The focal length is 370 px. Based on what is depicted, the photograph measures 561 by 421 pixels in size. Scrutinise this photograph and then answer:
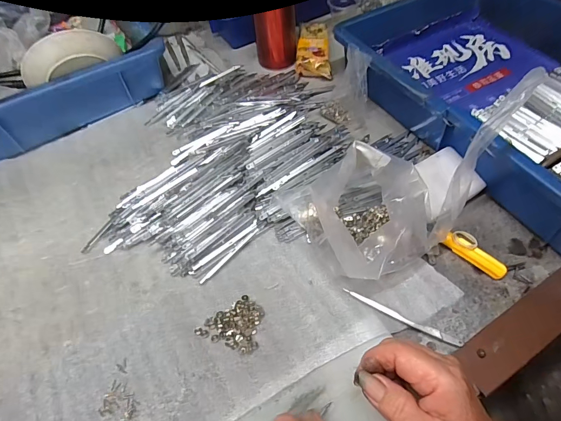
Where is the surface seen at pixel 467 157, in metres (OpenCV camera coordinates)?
(0.151, -0.043, 0.291)

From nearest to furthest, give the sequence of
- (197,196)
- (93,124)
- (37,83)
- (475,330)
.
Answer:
(475,330) < (197,196) < (37,83) < (93,124)

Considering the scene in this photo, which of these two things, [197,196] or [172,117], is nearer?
[197,196]

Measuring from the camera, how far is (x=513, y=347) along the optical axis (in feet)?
0.989

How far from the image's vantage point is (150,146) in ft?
1.559

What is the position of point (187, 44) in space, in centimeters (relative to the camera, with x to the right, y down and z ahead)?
(-14.8, -26.8, 60.3)

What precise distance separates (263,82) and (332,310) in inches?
13.48

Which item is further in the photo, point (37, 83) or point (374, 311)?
point (37, 83)

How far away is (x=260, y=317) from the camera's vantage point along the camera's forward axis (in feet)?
1.107

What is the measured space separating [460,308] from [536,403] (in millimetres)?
719

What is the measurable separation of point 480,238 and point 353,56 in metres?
0.256

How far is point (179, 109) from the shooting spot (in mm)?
501

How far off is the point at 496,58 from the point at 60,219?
0.615 m

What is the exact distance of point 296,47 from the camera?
547 millimetres

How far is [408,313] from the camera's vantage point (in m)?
0.328

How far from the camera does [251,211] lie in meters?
0.395

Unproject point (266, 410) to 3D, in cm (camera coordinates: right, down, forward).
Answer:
(-1.0, 15.5, 28.8)

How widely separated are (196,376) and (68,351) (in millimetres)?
122

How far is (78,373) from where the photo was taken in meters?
0.324

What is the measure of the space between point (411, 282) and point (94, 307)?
301mm

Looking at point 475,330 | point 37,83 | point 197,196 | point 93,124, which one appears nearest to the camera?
point 475,330

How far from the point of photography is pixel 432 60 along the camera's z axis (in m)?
0.531
